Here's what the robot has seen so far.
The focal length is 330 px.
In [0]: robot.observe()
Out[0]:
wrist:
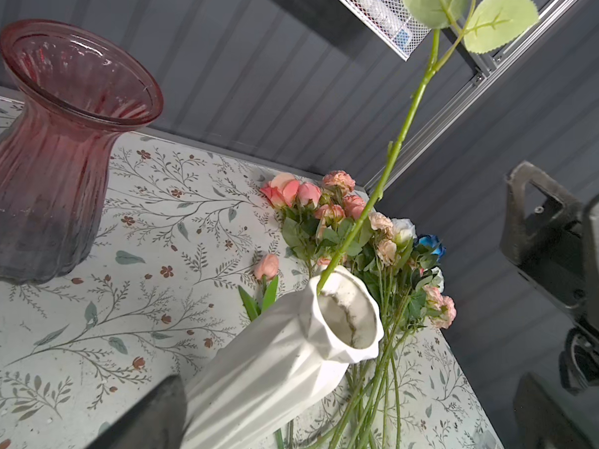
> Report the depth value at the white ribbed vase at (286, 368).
approx. 24.6 cm
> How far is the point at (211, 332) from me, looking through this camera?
approx. 45.3 cm
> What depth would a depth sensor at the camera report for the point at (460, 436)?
approx. 60.8 cm
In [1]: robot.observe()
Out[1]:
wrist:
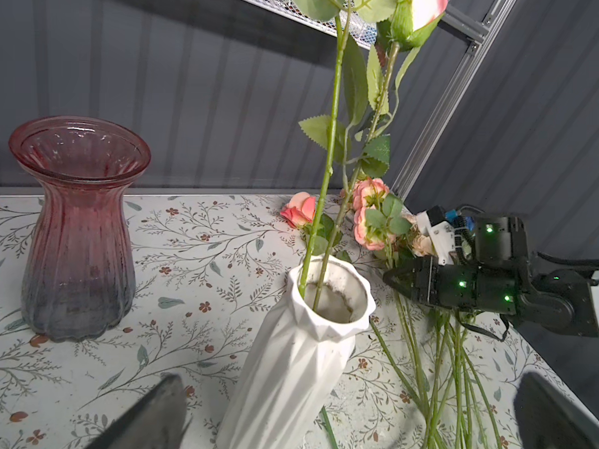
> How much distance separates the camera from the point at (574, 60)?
approx. 59.5 cm
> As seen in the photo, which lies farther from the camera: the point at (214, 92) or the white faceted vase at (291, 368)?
the point at (214, 92)
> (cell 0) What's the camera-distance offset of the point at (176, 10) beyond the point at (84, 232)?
approx. 12.6 cm
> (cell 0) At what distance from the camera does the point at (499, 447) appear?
approx. 65.3 cm
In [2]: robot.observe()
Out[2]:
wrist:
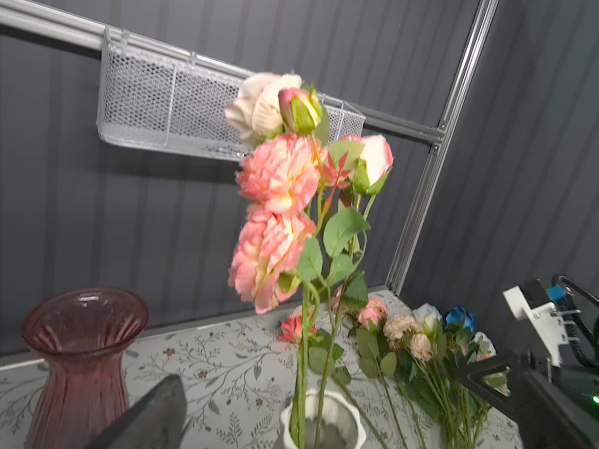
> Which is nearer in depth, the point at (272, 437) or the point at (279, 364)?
the point at (272, 437)
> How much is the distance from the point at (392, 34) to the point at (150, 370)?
approx. 75.6 cm
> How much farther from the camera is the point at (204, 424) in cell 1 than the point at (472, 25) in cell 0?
19.9 cm
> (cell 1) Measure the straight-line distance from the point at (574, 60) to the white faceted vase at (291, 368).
approx. 78.3 cm
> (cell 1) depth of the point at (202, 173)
approx. 71.0 cm
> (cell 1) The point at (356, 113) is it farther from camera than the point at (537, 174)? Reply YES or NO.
NO
